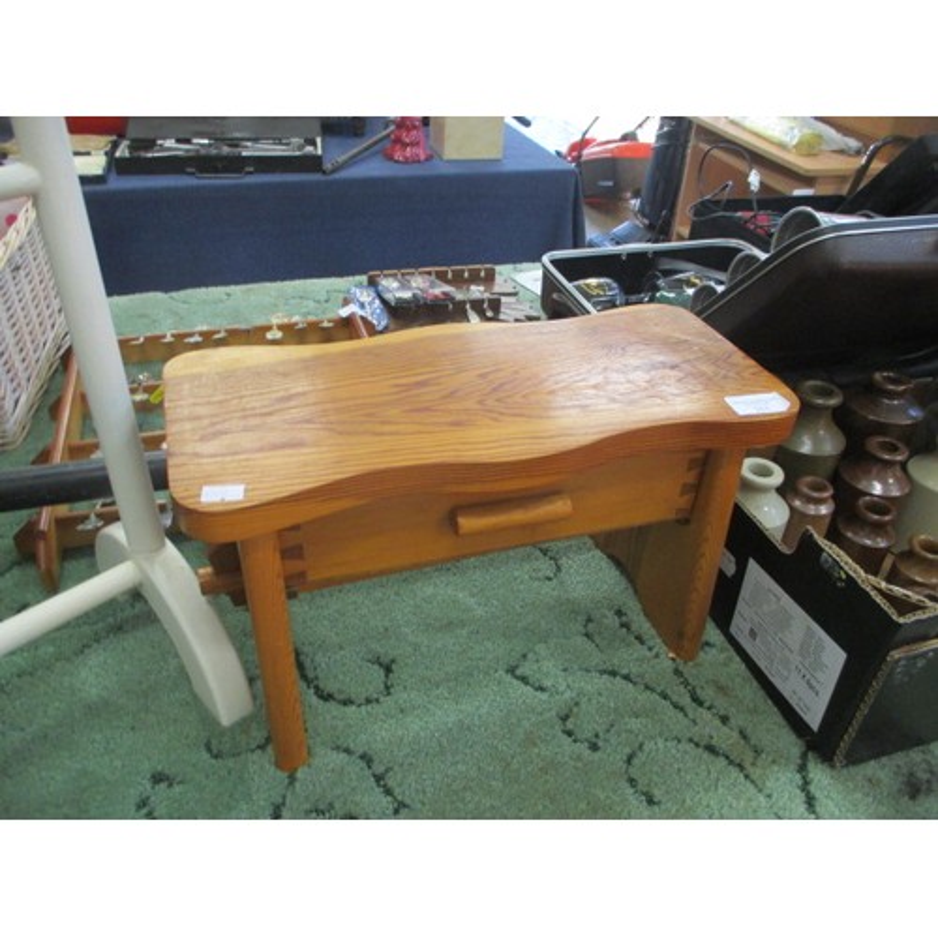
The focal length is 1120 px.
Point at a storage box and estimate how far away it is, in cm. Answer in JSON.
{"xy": [635, 272], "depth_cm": 166.8}
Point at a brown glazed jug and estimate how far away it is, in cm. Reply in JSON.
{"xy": [813, 434], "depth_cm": 129.9}
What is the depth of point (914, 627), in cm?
108.4
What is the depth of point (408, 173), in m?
1.912
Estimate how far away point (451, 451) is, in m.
1.059
